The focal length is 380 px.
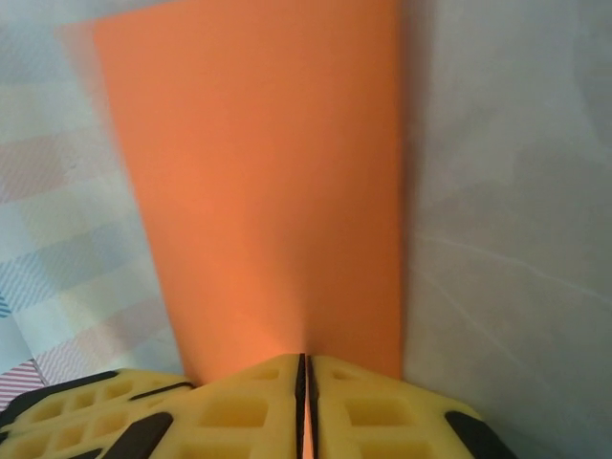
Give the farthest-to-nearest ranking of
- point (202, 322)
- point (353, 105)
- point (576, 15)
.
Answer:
1. point (202, 322)
2. point (353, 105)
3. point (576, 15)

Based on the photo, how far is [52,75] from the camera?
0.13 m

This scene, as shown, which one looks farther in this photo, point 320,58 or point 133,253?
point 133,253

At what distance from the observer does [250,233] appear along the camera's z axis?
3.59 inches

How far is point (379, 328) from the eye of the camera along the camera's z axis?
75 millimetres

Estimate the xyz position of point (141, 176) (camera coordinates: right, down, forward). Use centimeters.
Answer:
(-5.1, -1.7, 11.8)

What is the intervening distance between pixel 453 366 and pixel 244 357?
7.0 cm

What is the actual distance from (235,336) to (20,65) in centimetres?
14.1

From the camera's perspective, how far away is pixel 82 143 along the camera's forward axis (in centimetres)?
13.9

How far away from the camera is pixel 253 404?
0.07 meters

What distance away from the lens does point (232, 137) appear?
0.270 feet

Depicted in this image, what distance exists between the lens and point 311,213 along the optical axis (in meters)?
0.07

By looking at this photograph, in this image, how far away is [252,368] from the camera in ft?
0.26

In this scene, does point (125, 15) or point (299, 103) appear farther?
point (125, 15)

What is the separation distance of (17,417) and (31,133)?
12.3 centimetres

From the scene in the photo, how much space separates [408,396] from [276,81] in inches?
2.44

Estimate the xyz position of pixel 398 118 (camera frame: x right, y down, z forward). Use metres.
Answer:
(0.014, -0.017, 0.056)
